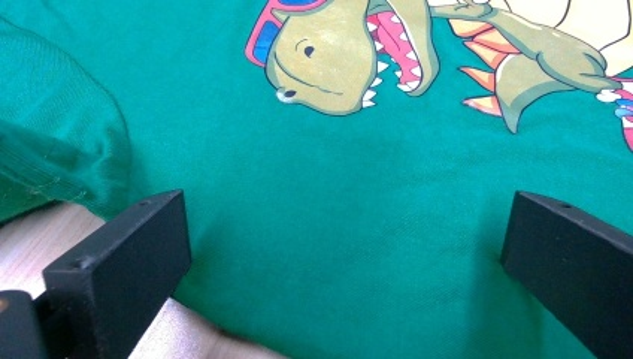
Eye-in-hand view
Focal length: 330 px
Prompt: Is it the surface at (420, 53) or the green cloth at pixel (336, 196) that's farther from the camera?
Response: The surface at (420, 53)

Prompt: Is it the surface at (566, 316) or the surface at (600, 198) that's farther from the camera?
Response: The surface at (600, 198)

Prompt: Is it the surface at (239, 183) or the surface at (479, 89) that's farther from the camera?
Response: The surface at (479, 89)

